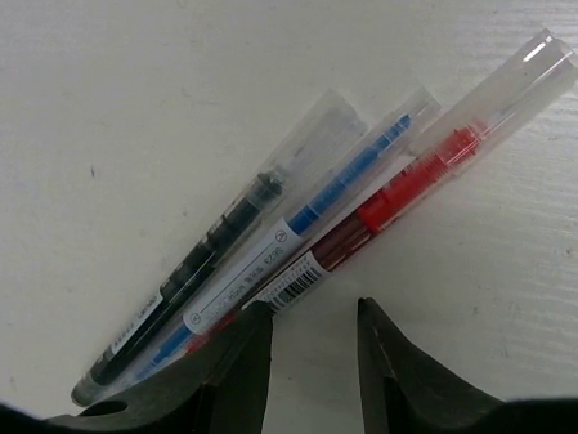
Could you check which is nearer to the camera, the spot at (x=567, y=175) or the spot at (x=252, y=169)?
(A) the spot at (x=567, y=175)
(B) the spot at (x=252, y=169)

A

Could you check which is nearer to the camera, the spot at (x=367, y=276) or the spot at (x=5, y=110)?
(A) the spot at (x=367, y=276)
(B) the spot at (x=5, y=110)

A

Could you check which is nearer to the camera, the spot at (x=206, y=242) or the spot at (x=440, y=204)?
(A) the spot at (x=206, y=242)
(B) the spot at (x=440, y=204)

B

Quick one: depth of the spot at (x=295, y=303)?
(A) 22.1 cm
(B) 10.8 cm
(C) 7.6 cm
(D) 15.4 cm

D

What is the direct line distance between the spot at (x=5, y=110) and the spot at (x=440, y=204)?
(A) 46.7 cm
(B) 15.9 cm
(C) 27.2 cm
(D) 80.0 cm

B

